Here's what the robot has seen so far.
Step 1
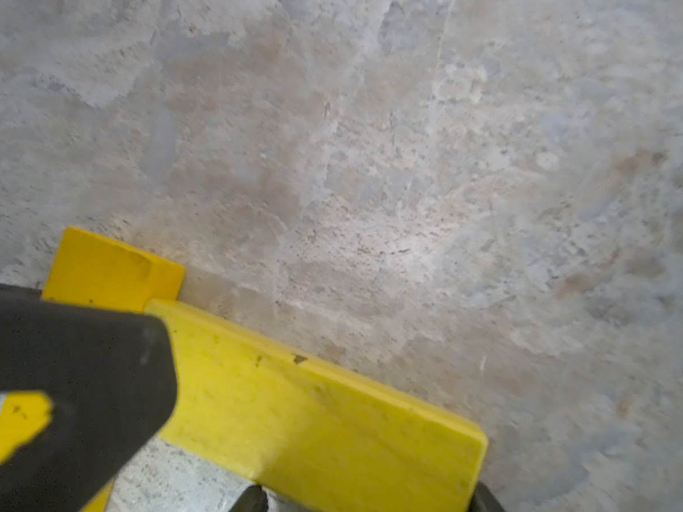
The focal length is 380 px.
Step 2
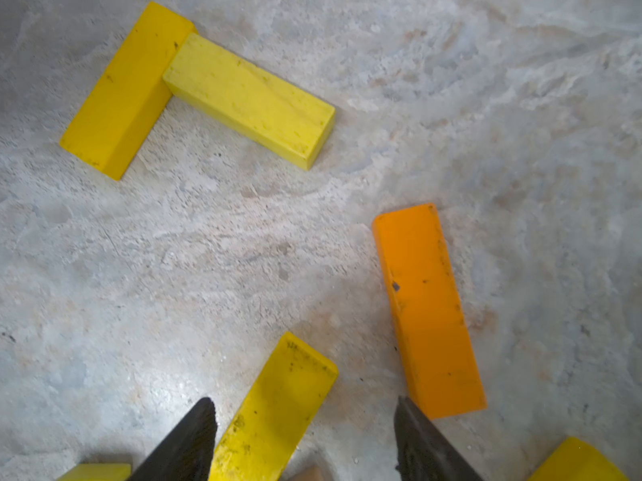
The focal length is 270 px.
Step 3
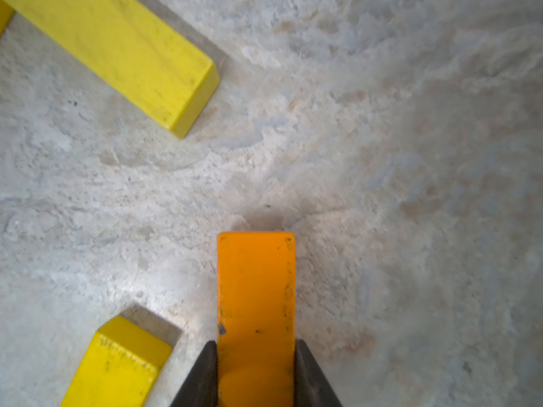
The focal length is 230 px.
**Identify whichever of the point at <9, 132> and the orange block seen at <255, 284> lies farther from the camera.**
The point at <9, 132>.

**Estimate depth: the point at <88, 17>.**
9 centimetres.

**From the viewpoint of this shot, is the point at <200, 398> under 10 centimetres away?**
Yes.

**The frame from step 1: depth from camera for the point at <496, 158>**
11 centimetres.

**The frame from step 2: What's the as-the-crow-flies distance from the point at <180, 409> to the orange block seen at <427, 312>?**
13 centimetres.

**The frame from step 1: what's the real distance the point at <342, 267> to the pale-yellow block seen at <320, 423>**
4 centimetres.

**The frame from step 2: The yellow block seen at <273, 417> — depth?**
12 centimetres.

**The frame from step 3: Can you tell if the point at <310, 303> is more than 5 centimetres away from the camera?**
Yes.

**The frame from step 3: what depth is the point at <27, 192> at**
10 centimetres.

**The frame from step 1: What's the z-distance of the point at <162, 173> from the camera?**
13 centimetres.

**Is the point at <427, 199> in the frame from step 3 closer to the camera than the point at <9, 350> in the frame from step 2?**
Yes.

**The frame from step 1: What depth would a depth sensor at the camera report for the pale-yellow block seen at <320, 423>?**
9 centimetres.

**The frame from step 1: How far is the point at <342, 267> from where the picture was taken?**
11 centimetres.

